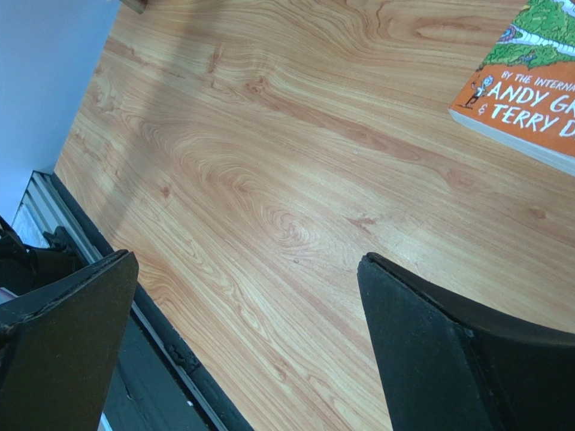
How far laterally do the gripper fingers have to travel to be aligned with the orange book at (544, 99)? In mm, please.
For the orange book at (544, 99): 170 mm right.

Robot self-check: advance 200 mm in gripper direction; still short of the orange book at (544, 99)? Yes or no?
no

